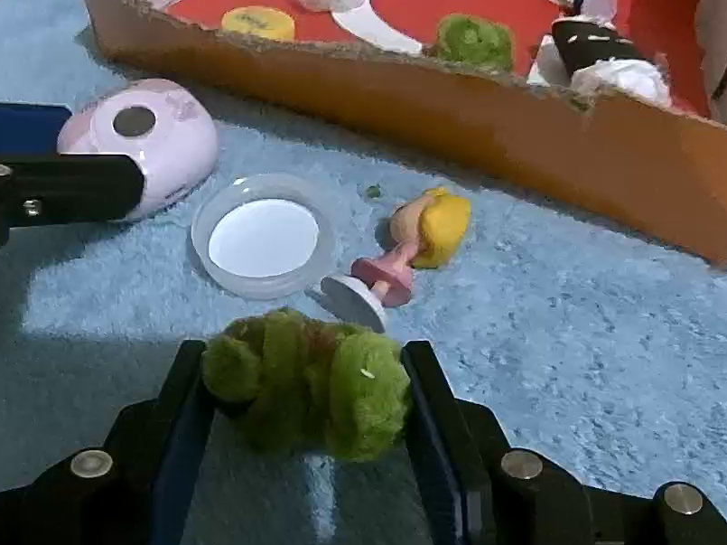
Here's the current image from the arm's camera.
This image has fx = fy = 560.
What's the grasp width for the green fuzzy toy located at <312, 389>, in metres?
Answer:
roughly 0.028 m
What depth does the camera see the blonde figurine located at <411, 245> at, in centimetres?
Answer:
roughly 14.6 cm
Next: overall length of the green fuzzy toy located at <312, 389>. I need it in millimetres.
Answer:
roughly 40 mm
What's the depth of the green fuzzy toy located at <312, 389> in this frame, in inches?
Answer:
roughly 4.1 in
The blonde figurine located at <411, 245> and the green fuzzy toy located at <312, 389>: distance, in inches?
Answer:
roughly 2.2 in
